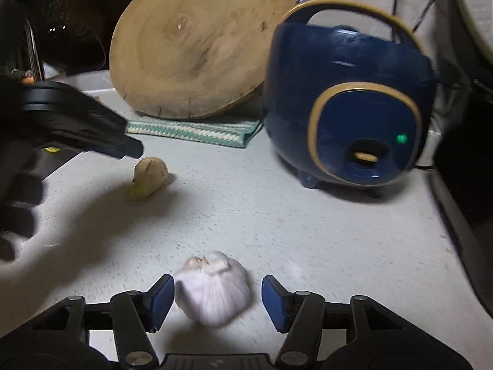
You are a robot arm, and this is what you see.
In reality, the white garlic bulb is 50 mm wide.
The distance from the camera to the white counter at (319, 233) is 242 mm.
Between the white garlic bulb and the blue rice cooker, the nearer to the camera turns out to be the white garlic bulb.
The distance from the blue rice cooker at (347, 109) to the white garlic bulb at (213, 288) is 185 mm.
